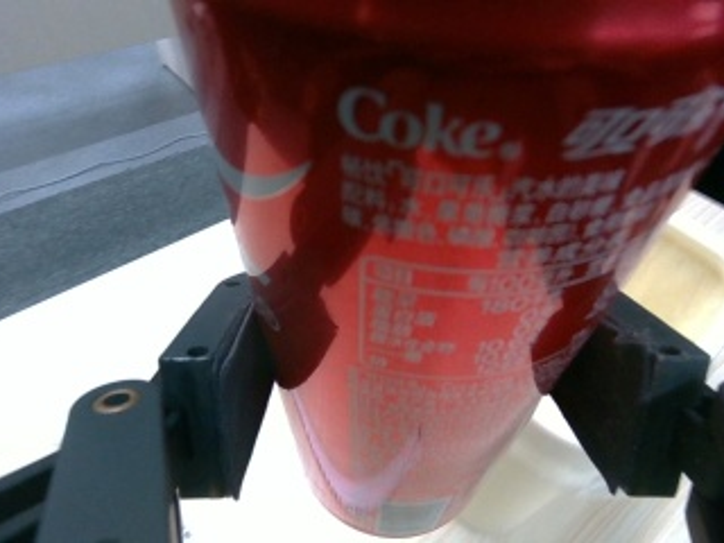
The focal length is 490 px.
| distance from the surface at (114, 225) to the can at (435, 247) (m) | 1.5 |
| the surface at (41, 75) z distance from camera (m) | 1.9 |
| sensor-to-surface at (222, 209) distance (m) | 1.4 |
| closer to camera (the surface at (100, 188) vs the can at (435, 247)) | can at (435, 247) |
| the surface at (134, 367) distance from viewpoint (m) | 0.3 |
| lens-to-surface at (130, 252) distance (m) | 1.3 |
| the surface at (114, 225) observed depth (m) | 1.4 |
